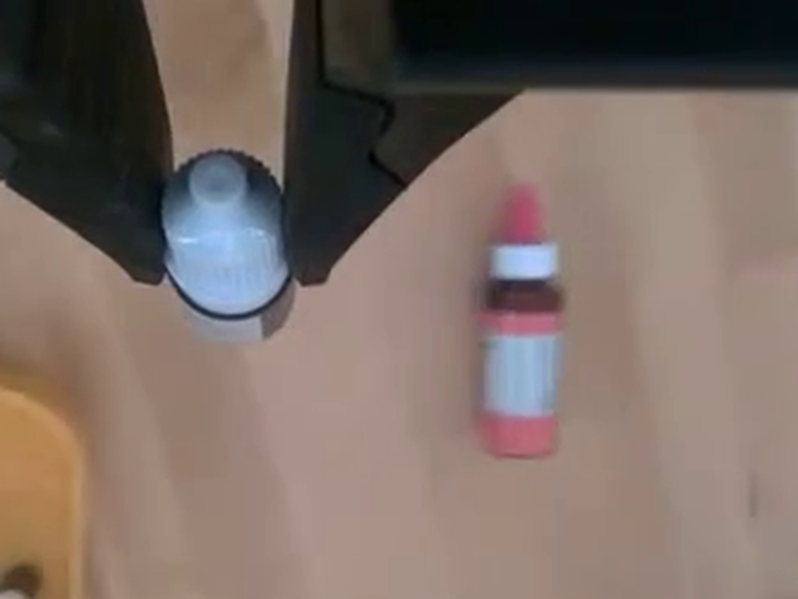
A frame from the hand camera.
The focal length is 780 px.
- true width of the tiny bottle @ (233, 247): 1.4 centimeters
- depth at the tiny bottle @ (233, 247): 9.2 centimeters
